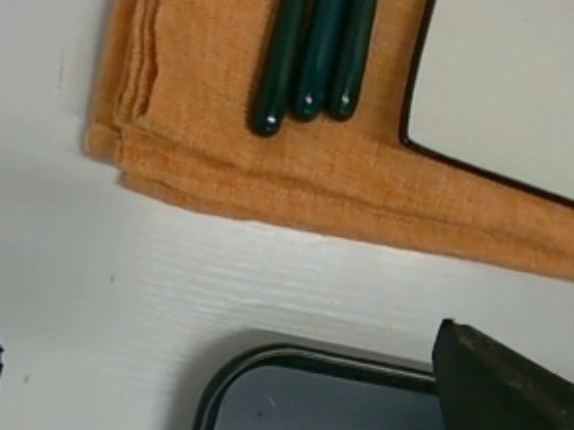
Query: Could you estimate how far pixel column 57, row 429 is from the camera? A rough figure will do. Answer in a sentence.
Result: It's roughly 34 centimeters from the lens.
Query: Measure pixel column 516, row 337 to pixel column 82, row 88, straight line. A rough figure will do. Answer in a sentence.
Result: My estimate is 25 centimeters.
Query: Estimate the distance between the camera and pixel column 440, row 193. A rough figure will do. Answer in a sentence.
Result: The camera is 36 centimeters from pixel column 440, row 193.
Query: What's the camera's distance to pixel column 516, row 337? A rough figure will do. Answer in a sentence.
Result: Pixel column 516, row 337 sits about 40 centimeters away.
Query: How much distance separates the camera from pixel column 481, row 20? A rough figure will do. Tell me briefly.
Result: Roughly 35 centimeters from the viewpoint.
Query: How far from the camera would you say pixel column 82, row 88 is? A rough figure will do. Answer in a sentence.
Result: The depth is 32 centimeters.
